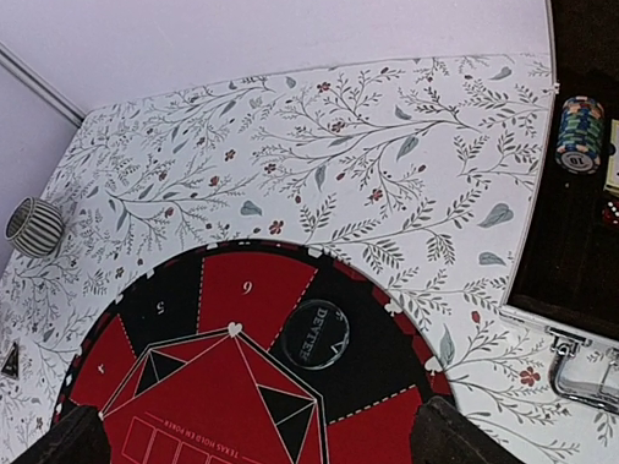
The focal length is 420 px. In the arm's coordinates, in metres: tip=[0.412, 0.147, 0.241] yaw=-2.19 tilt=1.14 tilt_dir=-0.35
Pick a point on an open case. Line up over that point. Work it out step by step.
Open case: pixel (546, 278)
Where the gripper would land: (420, 444)
Error right in the image ~ 0.116 m
Error up in the image ~ 0.092 m
Image right, in the arm's axes = (cos(yaw), sin(yaw)) = (cos(-2.19), sin(-2.19)) = (-0.580, -0.814)
Image up, in the arm's axes = (-sin(yaw), cos(yaw)) = (0.814, -0.580)
Move = error right * image right + error up * image up = 0.116 * (-0.580, -0.814) + 0.092 * (0.814, -0.580) = (0.008, -0.148) m
Goal = tip + move = (0.412, 0.147) + (0.008, -0.148) = (0.420, -0.001) m
Length of the move = sqrt(0.008**2 + (-0.148)**2) = 0.148 m
Lined up before the move (within 0.02 m)? 0.148 >= 0.02, so no
